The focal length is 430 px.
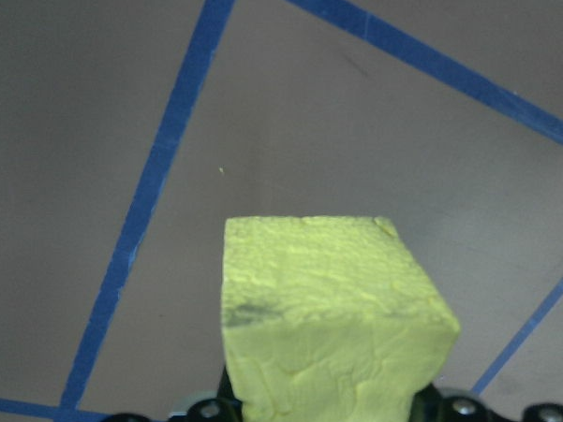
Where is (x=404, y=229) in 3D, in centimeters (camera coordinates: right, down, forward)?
(6.3, 1.0, 22.2)

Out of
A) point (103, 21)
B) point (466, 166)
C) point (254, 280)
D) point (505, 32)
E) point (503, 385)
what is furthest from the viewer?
point (503, 385)

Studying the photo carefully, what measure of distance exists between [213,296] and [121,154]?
84 mm

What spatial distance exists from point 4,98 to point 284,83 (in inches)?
4.22

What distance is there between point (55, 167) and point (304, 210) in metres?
0.109

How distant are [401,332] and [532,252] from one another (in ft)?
0.568

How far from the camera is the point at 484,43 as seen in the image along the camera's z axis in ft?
0.607

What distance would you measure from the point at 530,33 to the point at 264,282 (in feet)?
0.536

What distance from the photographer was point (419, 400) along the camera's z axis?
0.113m

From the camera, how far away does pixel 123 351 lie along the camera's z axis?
227 millimetres

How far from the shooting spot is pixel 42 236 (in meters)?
0.190

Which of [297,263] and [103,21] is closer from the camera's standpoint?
[297,263]

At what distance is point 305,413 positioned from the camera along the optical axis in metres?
0.121

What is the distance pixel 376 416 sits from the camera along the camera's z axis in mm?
123

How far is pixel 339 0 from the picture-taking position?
6.58 inches

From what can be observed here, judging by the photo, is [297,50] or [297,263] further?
[297,50]

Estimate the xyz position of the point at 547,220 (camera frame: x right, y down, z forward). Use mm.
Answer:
(146, 5, 237)

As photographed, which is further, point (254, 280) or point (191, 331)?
point (191, 331)

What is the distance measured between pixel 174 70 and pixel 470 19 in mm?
124

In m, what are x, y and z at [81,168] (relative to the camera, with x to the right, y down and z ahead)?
(-0.083, -0.017, 0.180)

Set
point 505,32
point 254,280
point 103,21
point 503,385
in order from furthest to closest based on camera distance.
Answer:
point 503,385
point 505,32
point 103,21
point 254,280

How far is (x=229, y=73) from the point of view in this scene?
17.2 centimetres

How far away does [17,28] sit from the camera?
0.501 feet
